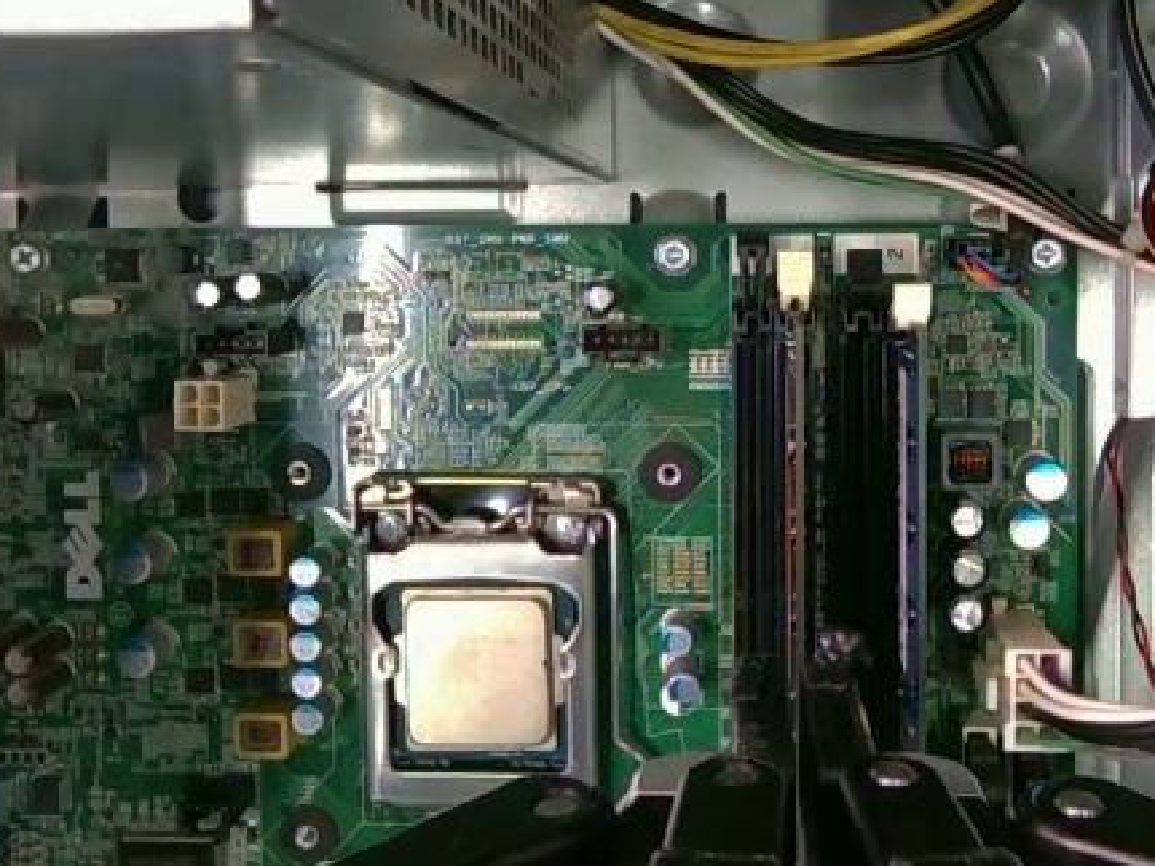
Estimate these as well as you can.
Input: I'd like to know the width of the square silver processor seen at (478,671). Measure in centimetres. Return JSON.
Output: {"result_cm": 3.1}
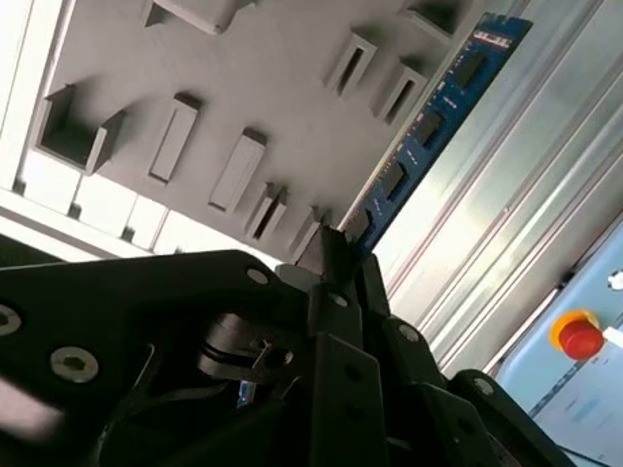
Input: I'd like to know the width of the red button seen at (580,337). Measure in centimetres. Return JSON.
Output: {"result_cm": 2.8}
